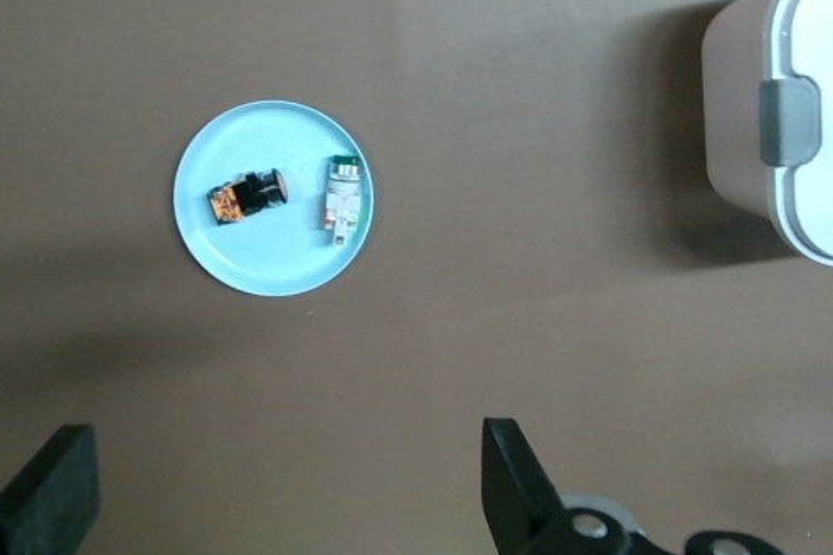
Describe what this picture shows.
A light blue plate holding two small components sits on a brown surface, with a pale lidded container at the upper right and dark gripper fingers at the bottom.
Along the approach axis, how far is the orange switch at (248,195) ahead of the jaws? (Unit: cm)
43.0 cm.
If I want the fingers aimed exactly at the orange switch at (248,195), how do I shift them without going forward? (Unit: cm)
Left 7.0 cm and up 1.9 cm.
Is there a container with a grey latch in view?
Yes, at the upper right.
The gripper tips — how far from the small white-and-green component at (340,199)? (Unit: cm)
42.9 cm.
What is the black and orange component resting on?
It is resting on the light blue plate.
